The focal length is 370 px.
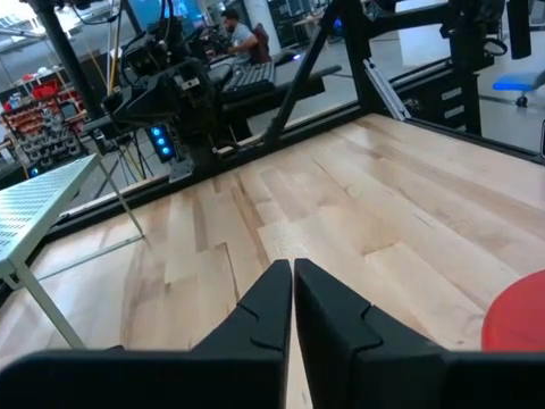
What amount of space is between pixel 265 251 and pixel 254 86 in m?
0.731

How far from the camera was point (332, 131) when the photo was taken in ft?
2.501

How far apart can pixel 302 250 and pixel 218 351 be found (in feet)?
1.209

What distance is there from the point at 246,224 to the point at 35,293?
29.6 cm

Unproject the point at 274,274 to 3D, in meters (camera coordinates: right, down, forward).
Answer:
(0.000, 0.018, 0.093)

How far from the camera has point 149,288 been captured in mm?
455

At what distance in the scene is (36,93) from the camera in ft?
12.499

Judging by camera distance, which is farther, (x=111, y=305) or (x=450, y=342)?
(x=111, y=305)

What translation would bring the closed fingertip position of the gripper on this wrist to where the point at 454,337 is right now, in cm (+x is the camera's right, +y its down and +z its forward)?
(12.4, 7.5, 15.5)

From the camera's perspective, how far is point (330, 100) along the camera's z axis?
3.131 ft

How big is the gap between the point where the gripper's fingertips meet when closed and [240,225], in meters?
0.420

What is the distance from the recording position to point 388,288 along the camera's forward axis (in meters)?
0.327

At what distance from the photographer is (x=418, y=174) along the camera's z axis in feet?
1.598

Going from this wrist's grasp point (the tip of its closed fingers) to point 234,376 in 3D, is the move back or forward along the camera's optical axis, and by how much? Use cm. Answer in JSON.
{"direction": "back", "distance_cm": 7.5}

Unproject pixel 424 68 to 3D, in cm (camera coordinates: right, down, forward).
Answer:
(34.8, -31.2, 86.0)

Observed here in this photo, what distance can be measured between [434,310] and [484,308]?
0.113 ft

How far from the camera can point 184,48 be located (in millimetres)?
611

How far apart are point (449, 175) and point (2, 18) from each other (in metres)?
4.879

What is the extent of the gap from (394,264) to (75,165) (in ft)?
1.418

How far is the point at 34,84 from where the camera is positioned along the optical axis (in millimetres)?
3808

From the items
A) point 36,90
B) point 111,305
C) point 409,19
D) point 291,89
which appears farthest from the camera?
point 36,90

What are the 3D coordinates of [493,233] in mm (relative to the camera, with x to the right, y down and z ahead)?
(203, 27, 345)

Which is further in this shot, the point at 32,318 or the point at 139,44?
the point at 139,44

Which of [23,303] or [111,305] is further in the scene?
[23,303]

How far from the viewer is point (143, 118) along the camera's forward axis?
21.17 inches

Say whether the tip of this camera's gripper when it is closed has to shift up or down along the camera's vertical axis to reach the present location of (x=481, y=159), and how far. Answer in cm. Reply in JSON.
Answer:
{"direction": "up", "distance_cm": 7.6}

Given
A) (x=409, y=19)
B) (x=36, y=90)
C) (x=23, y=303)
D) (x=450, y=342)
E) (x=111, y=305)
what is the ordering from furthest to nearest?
(x=36, y=90)
(x=409, y=19)
(x=23, y=303)
(x=111, y=305)
(x=450, y=342)
